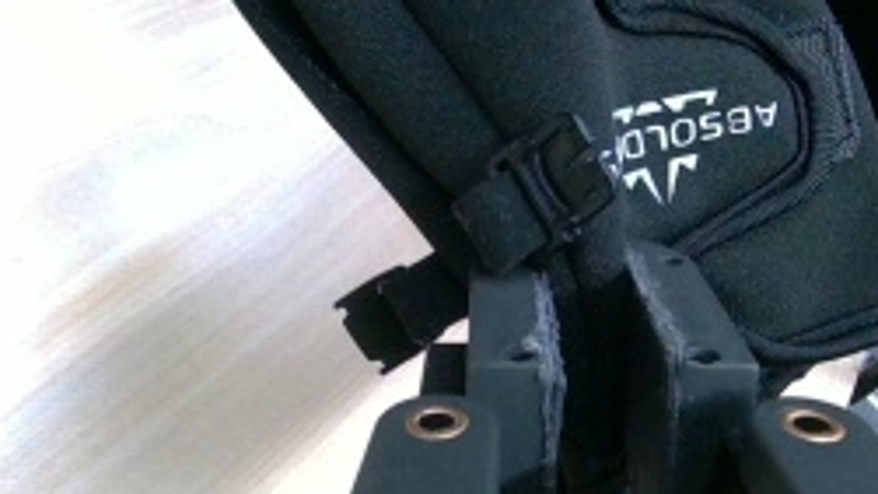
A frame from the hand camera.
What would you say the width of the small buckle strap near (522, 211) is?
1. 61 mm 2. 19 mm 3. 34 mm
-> 2
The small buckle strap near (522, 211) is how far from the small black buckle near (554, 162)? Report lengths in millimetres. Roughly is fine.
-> 7 mm
